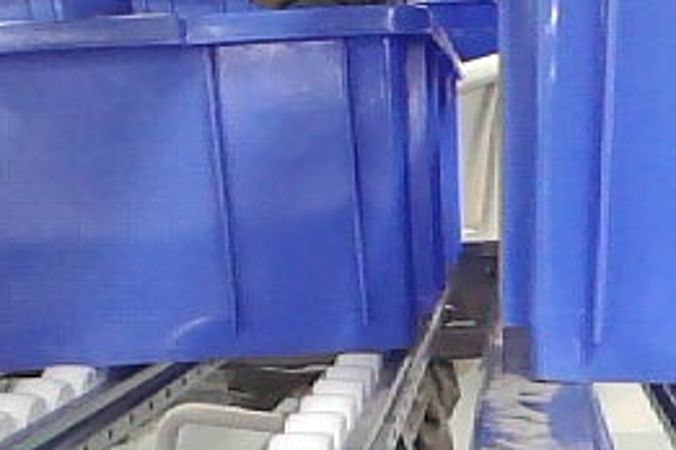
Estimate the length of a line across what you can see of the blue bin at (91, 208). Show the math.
Real span ~ 17.0 cm
Endpoints: (82, 21), (100, 362)
Span in pixels = sqrt((100 - 82)**2 + (362 - 21)**2) = 341 px
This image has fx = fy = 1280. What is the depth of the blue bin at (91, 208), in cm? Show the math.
Distance from the camera = focal length * real span / span in pixels = 1280 * 17.0 / 341 = 63.8 cm
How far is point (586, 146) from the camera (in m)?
0.419
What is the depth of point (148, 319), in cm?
65.4
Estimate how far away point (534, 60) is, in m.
0.412
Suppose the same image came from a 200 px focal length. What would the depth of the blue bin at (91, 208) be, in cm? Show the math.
Distance from the camera = focal length * real span / span in pixels = 200 * 17.0 / 341 = 10.0 cm
